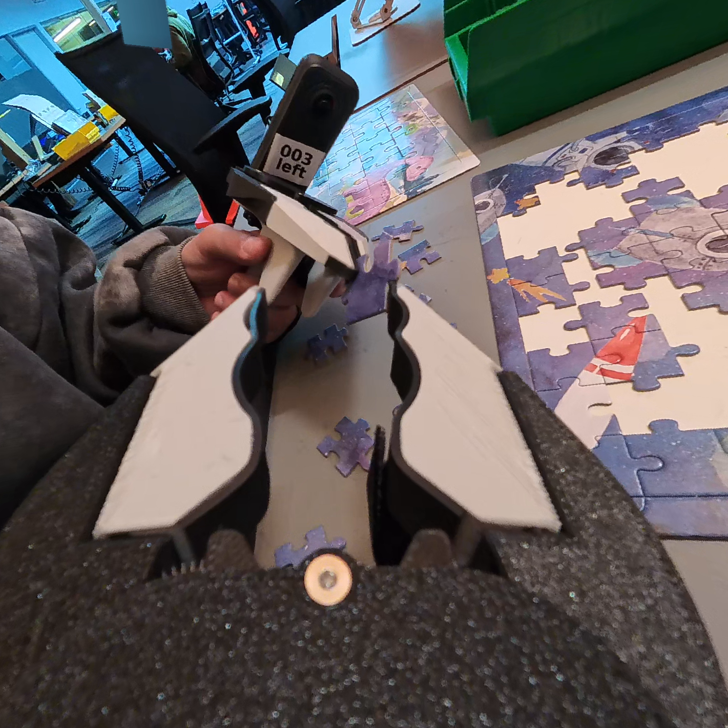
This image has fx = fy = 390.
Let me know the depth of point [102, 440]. 7.4 cm
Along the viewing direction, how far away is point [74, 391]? 27.3 cm
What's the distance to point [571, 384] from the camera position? 21.4 cm
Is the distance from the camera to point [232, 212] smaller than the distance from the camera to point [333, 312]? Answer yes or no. no
